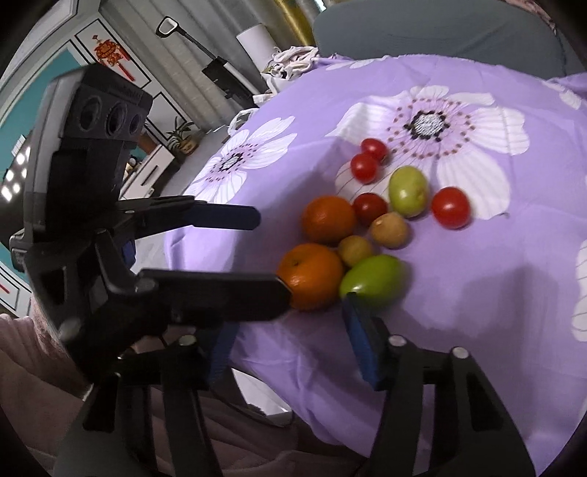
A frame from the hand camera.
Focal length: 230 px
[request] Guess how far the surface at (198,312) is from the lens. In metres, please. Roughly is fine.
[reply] 0.06 m.
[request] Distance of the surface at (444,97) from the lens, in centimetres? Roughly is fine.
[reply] 19 cm.
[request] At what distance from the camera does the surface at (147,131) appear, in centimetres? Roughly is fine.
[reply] 174 cm.
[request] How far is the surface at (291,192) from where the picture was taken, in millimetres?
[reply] 206 mm.
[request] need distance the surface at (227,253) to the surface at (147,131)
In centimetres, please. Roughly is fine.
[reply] 237 cm.
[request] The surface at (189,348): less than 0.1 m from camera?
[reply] Yep.
